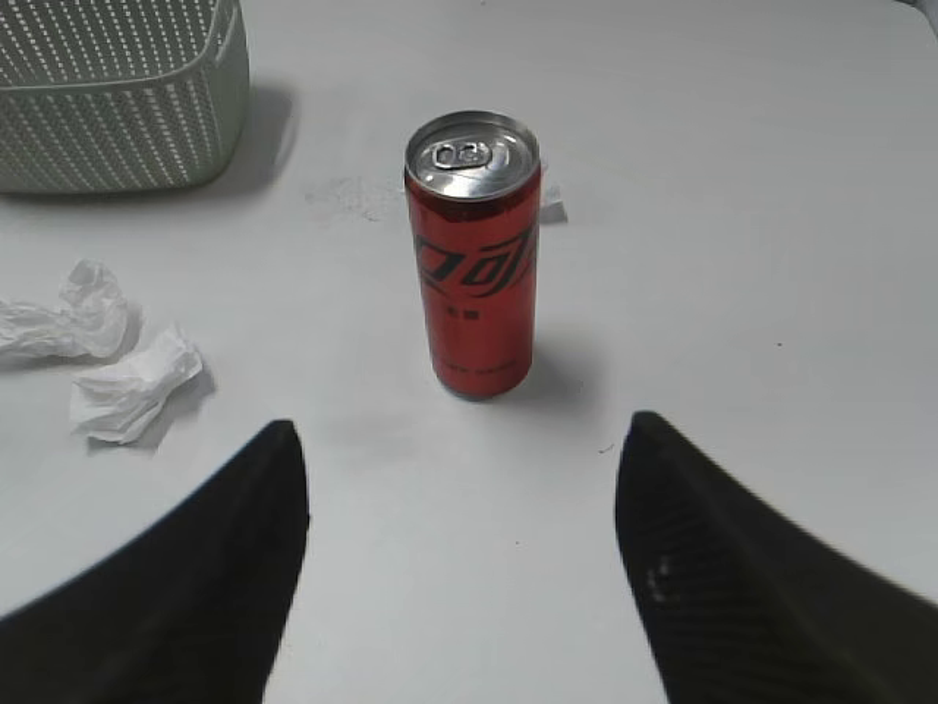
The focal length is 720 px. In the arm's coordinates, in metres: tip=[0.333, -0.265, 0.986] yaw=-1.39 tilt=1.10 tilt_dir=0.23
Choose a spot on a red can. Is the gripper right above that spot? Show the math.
Red can: pixel (474, 162)
Where the gripper would land: below the image
Error right in the image ≈ 0.001 m
Error up in the image ≈ 0.170 m
Image right, in the arm's axes = (cos(yaw), sin(yaw)) = (cos(-1.39), sin(-1.39)) = (0.180, -0.984)
Image up, in the arm's axes = (-sin(yaw), cos(yaw)) = (0.984, 0.180)
Move = error right × image right + error up × image up = 0.001 × (0.180, -0.984) + 0.170 × (0.984, 0.180) = (0.167, 0.030) m
Goal = tip + move = (0.333, -0.265) + (0.167, 0.030) = (0.500, -0.235) m
Length of the move = √(0.167² + 0.030²) = 0.170 m
Lined up (within 0.02 m)? 0.170 ≥ 0.02, so no
